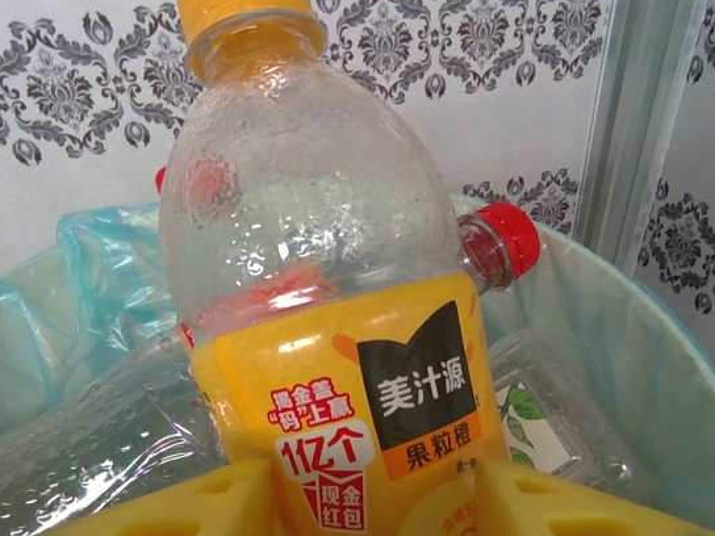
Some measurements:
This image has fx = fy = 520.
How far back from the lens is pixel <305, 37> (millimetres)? Looks like 121 millimetres.
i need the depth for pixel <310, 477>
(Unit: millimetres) Roughly 86 millimetres from the viewpoint.
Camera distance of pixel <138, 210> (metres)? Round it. 0.23 metres or so.
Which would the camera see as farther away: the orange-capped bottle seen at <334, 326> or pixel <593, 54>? Looks like pixel <593, 54>.
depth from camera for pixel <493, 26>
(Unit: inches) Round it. The depth is 12 inches.
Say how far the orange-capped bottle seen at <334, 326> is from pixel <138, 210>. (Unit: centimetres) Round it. Best guess: 18 centimetres.
